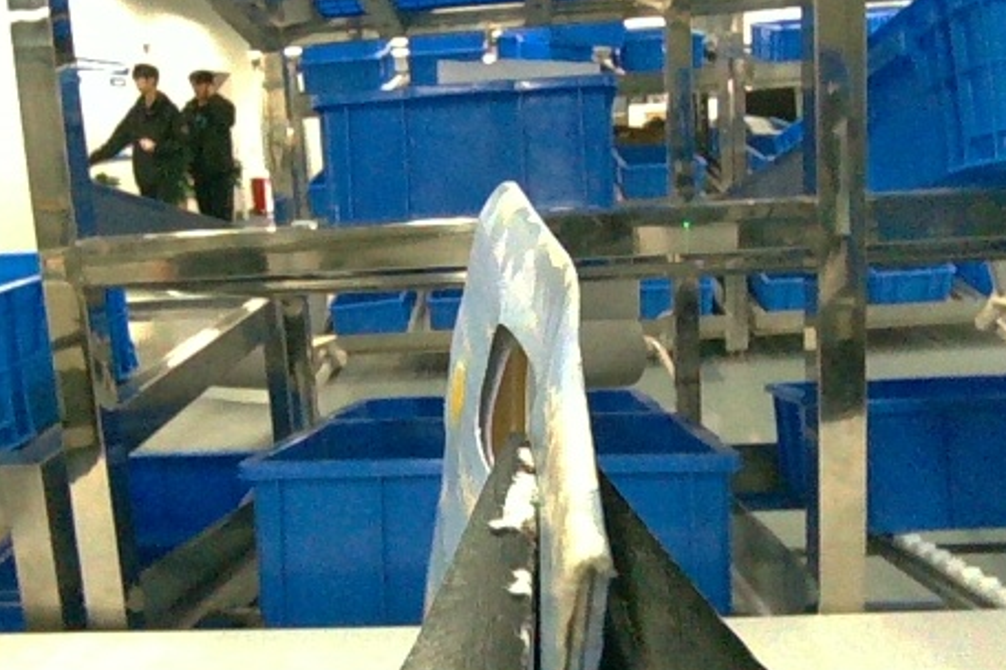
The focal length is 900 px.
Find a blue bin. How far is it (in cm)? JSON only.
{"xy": [422, 150], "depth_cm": 103.2}
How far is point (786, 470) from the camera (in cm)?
143.1
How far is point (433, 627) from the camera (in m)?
0.069
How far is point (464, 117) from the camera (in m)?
1.025
